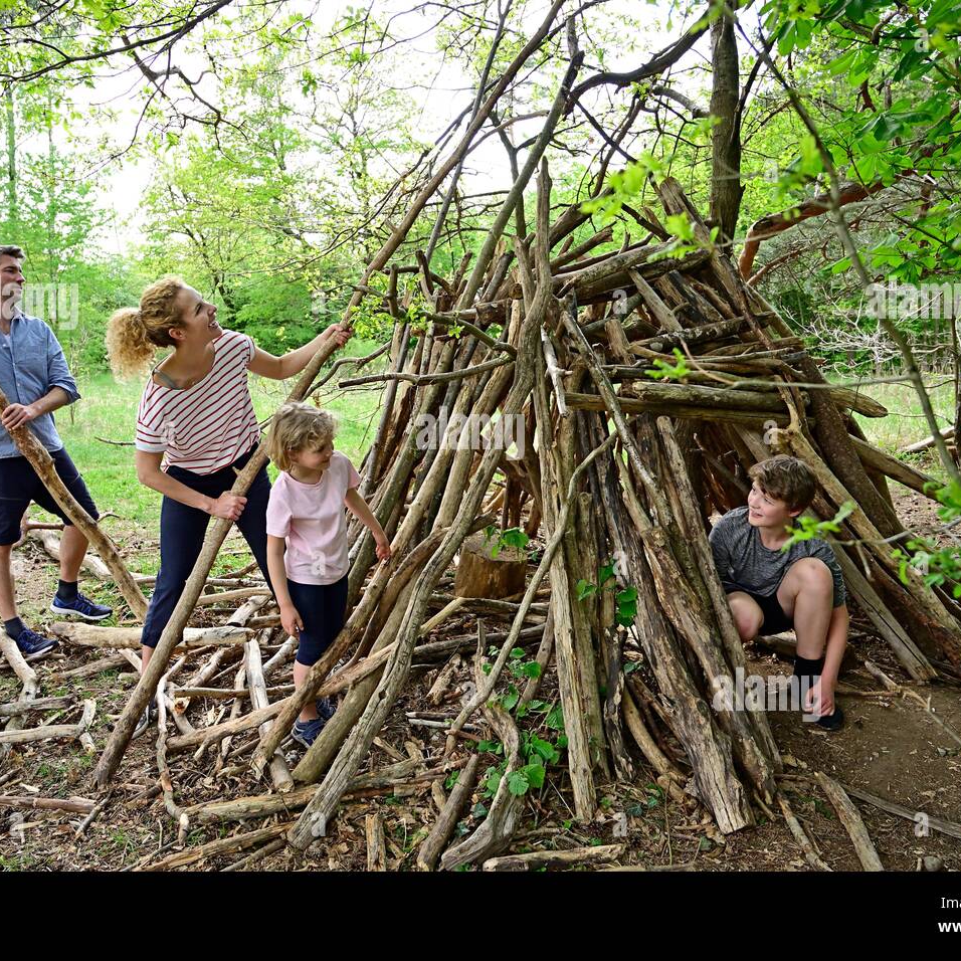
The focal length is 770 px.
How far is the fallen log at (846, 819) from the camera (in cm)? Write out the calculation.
Endpoints: (825, 774), (877, 871)
Actual size ≈ 33.9 cm
Size in the image = √((877 − 825)² + (871 − 774)²) = 110 px
Depth = focal length × actual size ÷ size in the image = 770 × 33.9 ÷ 110 = 237.3 cm
